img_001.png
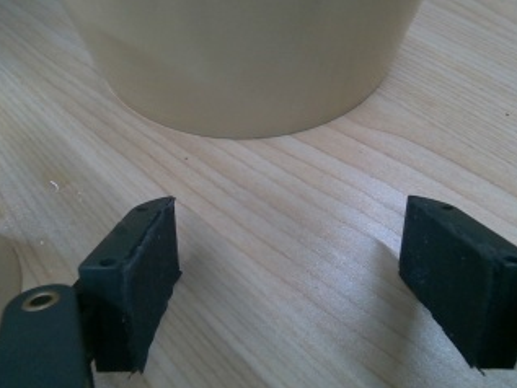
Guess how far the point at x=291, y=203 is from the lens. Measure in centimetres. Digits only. 11.7
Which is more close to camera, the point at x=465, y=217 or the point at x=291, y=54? point at x=465, y=217
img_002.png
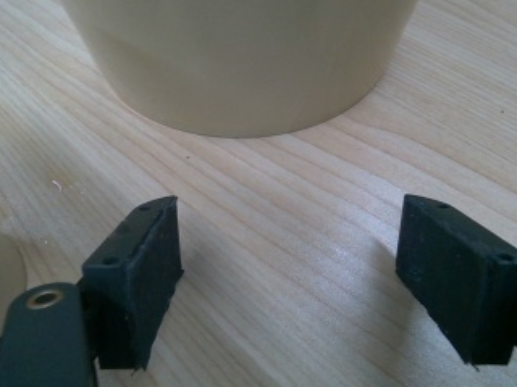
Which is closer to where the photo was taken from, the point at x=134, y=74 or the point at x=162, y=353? point at x=162, y=353
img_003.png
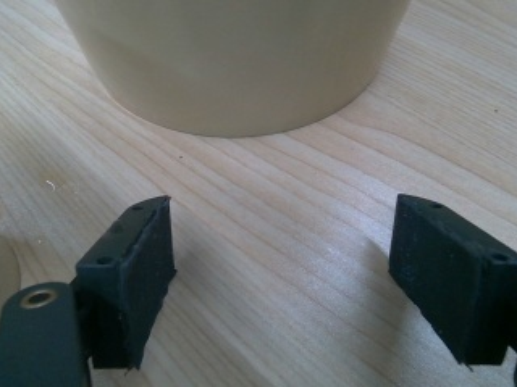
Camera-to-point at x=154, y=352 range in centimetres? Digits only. 9.3
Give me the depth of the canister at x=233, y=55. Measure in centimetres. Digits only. 9.9
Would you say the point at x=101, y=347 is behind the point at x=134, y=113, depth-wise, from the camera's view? no
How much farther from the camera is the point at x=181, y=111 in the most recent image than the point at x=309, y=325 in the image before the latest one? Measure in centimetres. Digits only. 2.4
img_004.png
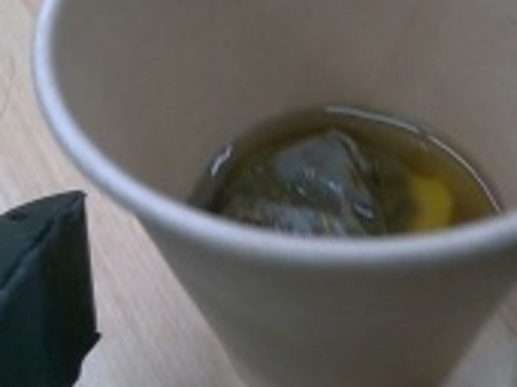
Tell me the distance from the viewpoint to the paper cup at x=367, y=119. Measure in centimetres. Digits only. 12.1
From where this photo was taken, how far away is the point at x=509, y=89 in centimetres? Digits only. 9.4
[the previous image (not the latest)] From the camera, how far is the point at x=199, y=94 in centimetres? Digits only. 11.3
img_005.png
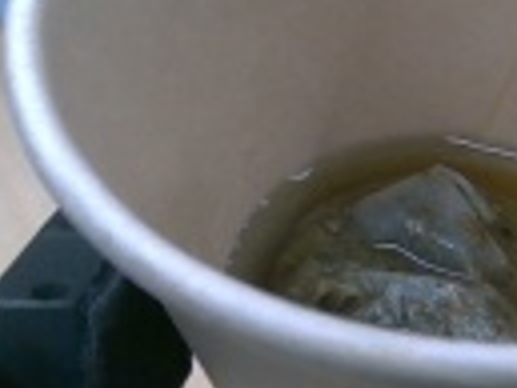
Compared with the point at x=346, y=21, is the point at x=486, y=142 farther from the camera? yes
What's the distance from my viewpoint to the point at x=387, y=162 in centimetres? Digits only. 15.1
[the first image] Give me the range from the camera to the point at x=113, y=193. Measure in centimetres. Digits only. 11.9
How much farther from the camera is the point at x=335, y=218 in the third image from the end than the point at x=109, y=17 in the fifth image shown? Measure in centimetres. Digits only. 3.4
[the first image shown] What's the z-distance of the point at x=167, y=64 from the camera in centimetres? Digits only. 10.5
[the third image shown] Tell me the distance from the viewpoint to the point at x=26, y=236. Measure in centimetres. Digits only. 11.0
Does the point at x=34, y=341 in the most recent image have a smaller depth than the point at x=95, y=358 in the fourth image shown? yes
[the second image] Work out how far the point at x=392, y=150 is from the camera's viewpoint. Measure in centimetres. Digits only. 12.8
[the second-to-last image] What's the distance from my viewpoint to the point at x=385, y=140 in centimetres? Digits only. 12.0
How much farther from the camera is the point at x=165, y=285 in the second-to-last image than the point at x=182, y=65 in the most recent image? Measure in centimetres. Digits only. 5.5
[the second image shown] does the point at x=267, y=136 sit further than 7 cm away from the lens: yes
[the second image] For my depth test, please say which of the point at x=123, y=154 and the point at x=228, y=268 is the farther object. point at x=123, y=154
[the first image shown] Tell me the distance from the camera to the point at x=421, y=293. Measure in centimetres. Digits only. 9.2
